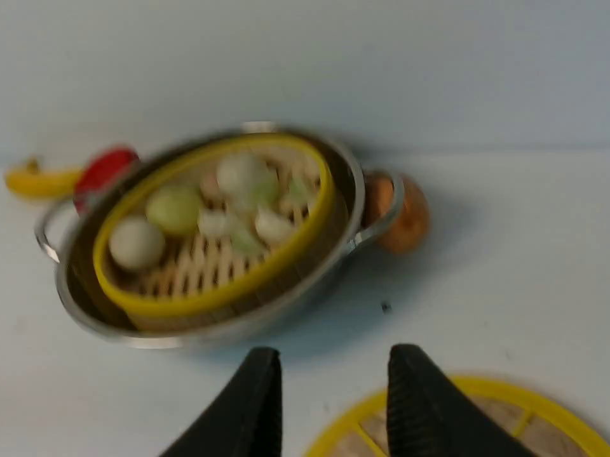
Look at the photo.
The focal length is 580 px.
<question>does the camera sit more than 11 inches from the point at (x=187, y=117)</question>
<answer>yes</answer>
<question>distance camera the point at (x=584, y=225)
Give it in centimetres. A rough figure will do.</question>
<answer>The camera is separated from the point at (x=584, y=225) by 47 centimetres.</answer>
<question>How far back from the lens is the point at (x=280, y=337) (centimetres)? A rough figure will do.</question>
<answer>Measured from the camera, the point at (x=280, y=337) is 46 centimetres away.</answer>
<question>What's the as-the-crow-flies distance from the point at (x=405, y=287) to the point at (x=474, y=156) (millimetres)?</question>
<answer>Taking depth into account, the point at (x=405, y=287) and the point at (x=474, y=156) are 167 millimetres apart.</answer>
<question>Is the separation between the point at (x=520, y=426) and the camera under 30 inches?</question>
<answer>yes</answer>
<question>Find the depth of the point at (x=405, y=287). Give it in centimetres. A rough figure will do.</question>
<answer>The point at (x=405, y=287) appears at a camera distance of 47 centimetres.</answer>
